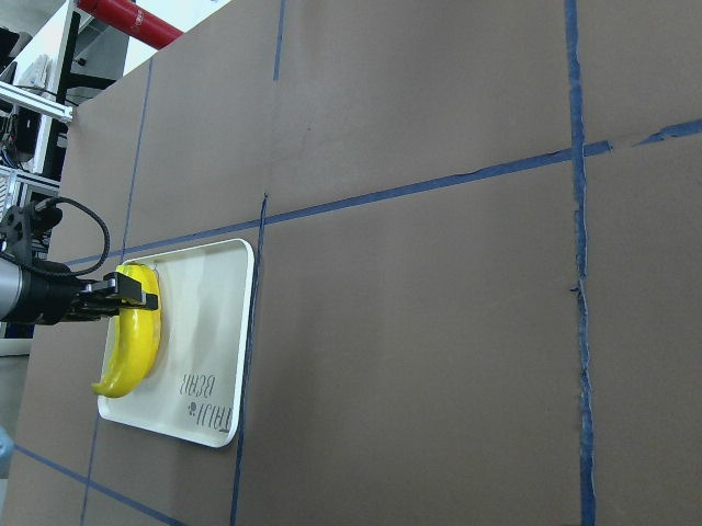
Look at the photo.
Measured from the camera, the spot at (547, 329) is 39.8 cm away.
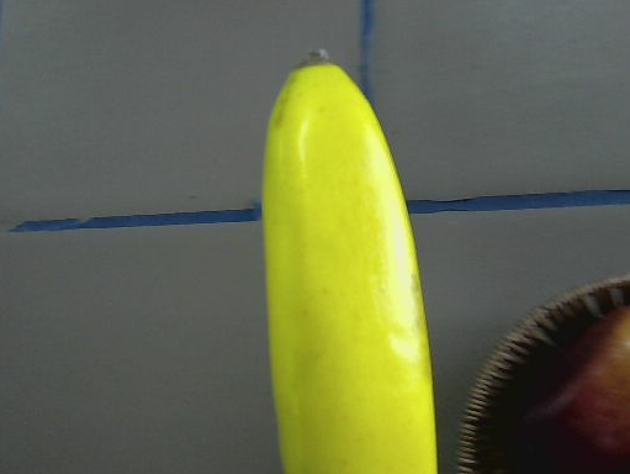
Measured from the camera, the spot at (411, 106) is 42.6 cm away.
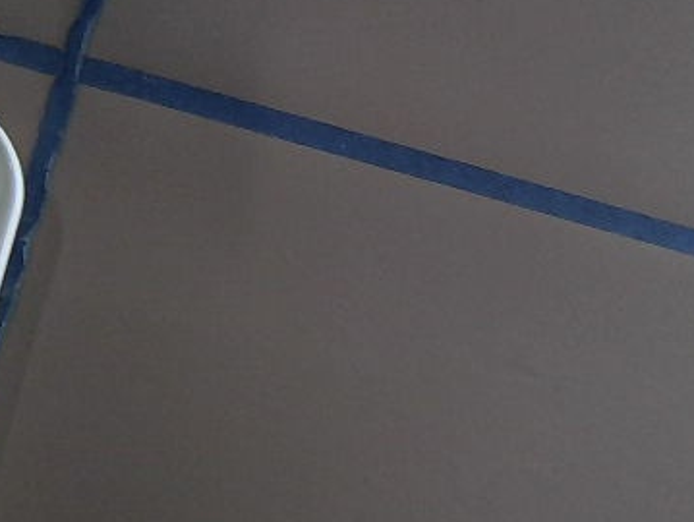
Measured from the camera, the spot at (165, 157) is 32.8 cm away.
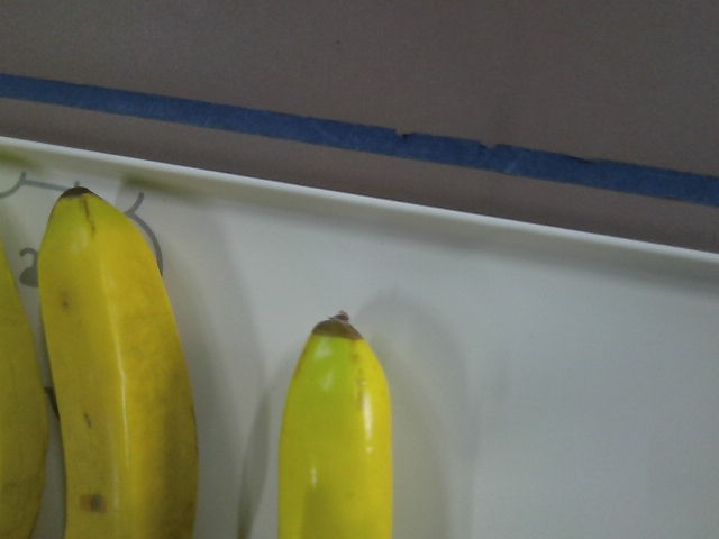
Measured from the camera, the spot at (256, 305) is 19.9 cm away.
